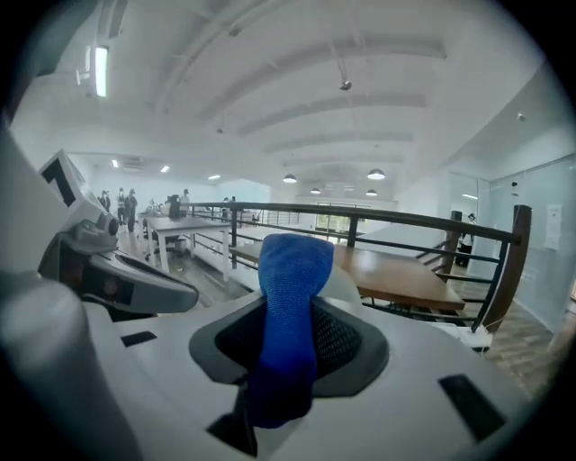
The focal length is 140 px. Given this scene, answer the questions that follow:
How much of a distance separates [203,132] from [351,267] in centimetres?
512.5

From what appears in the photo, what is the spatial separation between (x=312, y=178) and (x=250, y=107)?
413.9cm

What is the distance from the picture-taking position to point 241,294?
138.0cm

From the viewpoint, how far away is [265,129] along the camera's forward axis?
3.53 metres

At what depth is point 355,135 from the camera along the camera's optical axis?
10.808 feet

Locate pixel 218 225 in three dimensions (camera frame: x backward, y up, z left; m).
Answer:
(-1.386, 0.048, 0.775)

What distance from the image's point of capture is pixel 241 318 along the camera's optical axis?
0.06m

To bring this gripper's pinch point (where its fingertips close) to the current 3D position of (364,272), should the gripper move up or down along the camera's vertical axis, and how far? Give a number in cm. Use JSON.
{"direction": "down", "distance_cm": 11.3}

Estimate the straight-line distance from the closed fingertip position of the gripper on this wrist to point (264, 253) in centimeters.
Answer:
3.7

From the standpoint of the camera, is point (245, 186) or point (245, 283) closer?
point (245, 283)

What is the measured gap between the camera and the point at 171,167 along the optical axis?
3.45 metres

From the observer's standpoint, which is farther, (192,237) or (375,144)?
(375,144)

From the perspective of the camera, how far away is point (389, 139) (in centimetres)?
298.3

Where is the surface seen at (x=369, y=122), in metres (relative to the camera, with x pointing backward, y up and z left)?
(-2.654, 2.772, -2.053)

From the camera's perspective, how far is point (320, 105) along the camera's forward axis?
2516 millimetres

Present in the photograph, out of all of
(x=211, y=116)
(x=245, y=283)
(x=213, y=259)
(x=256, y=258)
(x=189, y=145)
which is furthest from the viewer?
(x=189, y=145)

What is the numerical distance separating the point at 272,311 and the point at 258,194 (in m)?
6.32

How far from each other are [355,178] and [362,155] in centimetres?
125.8

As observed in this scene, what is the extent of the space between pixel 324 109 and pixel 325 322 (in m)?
4.00

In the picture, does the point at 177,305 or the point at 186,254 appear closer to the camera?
the point at 177,305

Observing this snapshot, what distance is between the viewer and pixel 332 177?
18.782ft

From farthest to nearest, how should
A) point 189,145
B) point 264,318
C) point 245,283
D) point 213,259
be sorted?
1. point 189,145
2. point 213,259
3. point 245,283
4. point 264,318

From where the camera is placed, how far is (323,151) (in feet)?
14.41

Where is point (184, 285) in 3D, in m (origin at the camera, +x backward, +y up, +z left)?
(-0.110, -0.055, 0.103)

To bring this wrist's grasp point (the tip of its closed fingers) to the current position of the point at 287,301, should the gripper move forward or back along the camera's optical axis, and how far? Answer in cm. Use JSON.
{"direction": "back", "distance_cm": 2.2}

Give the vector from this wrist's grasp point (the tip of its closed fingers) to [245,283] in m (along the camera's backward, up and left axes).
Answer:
(-1.392, -0.573, 0.511)

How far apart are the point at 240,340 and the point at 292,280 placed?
0.05 metres
